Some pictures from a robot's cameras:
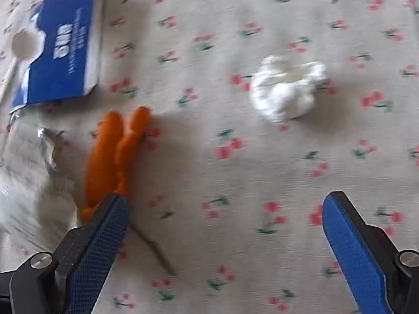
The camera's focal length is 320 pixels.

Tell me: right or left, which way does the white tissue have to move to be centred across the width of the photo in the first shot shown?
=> left
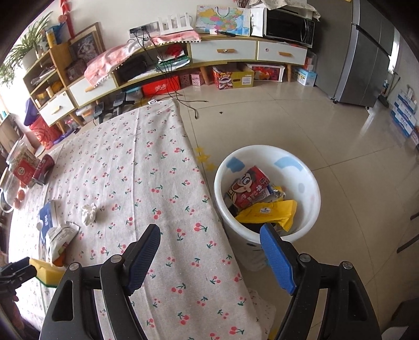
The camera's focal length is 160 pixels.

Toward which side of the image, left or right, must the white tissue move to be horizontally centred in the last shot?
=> right
